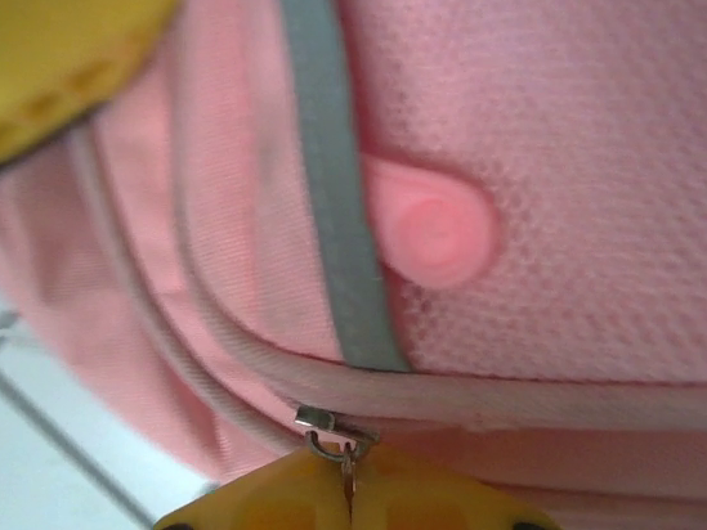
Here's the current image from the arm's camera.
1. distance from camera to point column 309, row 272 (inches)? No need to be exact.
roughly 4 inches
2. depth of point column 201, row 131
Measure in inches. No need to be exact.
roughly 4 inches
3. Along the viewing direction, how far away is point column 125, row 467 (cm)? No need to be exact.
roughly 17 centimeters
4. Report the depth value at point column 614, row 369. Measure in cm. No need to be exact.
roughly 8 centimeters
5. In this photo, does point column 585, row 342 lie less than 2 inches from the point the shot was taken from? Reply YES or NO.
NO
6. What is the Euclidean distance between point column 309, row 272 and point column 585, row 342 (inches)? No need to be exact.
roughly 2 inches
